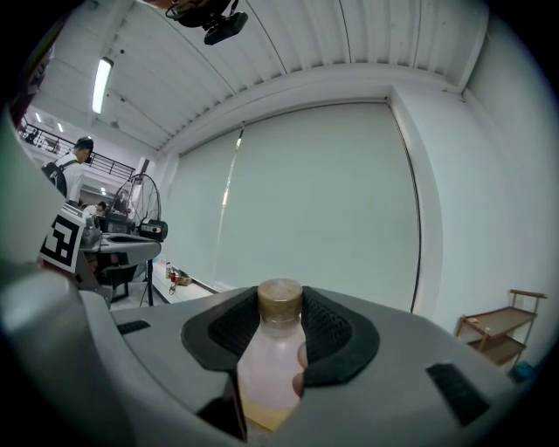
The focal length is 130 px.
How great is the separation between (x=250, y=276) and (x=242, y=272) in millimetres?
92

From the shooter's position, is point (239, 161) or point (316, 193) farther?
point (239, 161)

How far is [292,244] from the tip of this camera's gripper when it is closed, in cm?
91.8

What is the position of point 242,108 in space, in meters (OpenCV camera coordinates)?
(-0.506, -1.457, 1.353)

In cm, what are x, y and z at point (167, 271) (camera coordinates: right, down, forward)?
(-153.6, 66.2, 138.3)

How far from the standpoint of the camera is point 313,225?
97.6 centimetres

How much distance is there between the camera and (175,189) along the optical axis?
2.020 metres

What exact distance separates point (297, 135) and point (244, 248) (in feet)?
3.974

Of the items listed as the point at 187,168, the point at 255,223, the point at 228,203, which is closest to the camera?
the point at 255,223

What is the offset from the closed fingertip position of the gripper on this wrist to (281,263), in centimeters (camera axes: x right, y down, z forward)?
(0.7, 27.4, 90.9)

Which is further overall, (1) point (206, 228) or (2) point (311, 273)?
(1) point (206, 228)

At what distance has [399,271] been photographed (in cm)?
69.2

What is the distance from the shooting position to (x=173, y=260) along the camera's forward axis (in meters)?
1.677

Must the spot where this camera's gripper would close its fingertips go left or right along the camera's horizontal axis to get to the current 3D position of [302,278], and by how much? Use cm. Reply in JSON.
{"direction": "right", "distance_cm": 16.2}

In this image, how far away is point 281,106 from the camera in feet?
4.207

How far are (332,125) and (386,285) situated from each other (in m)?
1.425

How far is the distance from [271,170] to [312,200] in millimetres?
511

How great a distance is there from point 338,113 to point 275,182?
973mm

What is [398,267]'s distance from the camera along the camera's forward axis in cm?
69.8

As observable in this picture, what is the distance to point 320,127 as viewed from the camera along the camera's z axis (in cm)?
109.9

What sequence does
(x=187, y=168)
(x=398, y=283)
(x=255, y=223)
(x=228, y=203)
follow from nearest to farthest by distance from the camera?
(x=398, y=283)
(x=255, y=223)
(x=228, y=203)
(x=187, y=168)

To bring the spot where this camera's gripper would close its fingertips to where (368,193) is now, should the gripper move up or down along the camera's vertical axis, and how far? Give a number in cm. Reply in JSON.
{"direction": "up", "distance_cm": 26.3}

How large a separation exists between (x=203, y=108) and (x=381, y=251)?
2.868 meters

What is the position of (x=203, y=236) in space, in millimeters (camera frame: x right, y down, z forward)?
(-947, 172, 1449)

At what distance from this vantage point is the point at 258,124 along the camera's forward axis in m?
1.444

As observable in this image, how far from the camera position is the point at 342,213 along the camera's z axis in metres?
0.909

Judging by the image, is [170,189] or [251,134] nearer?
[251,134]
